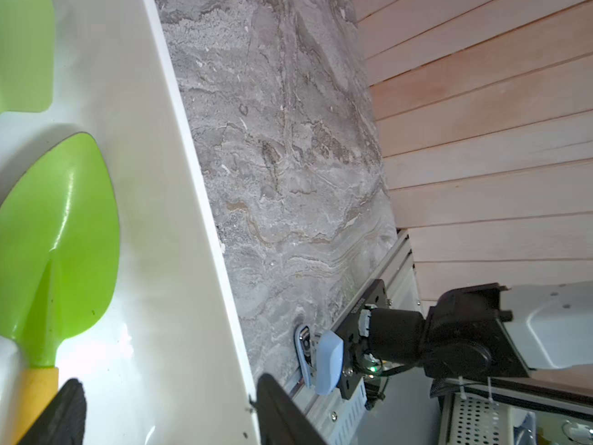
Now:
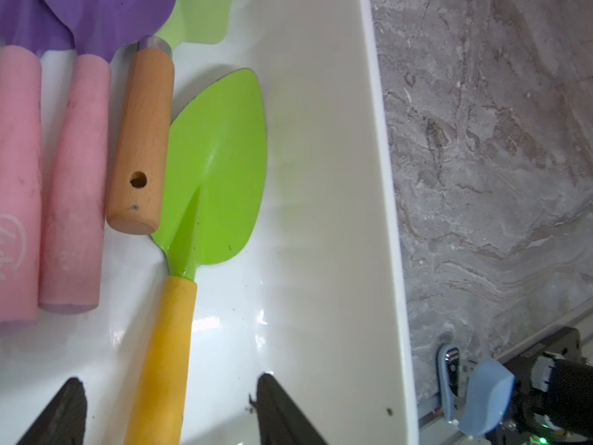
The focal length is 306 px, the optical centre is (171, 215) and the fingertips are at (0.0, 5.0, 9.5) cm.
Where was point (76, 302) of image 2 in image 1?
out of view
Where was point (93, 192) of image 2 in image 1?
out of view
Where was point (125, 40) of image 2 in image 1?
out of view
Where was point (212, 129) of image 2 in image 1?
[56, 199]
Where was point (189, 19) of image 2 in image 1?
[7, 87]
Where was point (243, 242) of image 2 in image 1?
[106, 304]
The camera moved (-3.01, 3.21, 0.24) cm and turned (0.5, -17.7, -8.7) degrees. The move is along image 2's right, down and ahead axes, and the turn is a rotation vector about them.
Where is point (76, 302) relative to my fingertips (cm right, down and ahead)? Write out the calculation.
Match in image 1: out of view, so can't triangulate
Depth: about 11.4 cm
Right of the camera: about -3.5 cm
Down from the camera: about 3.0 cm
From the fingertips = (right, down, depth) - fingertips = (-3.5, 3.0, 11.4) - (0.0, 5.0, 9.5) = (-3.5, -2.0, 1.9) cm
Is that point where the fingertips would close? no
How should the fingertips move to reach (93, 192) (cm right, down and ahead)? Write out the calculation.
Match in image 1: out of view, so can't triangulate
Depth: about 12.3 cm
Right of the camera = (x - centre x) * depth / focal length = (93 - 171) * 12.3 / 306 = -3.1 cm
Down from the camera = (y - centre y) * depth / focal length = (192 - 215) * 12.3 / 306 = -0.9 cm
From the fingertips = (right, down, depth) - fingertips = (-3.1, -0.9, 12.3) - (0.0, 5.0, 9.5) = (-3.1, -5.9, 2.8) cm
Is that point where the fingertips would close? no
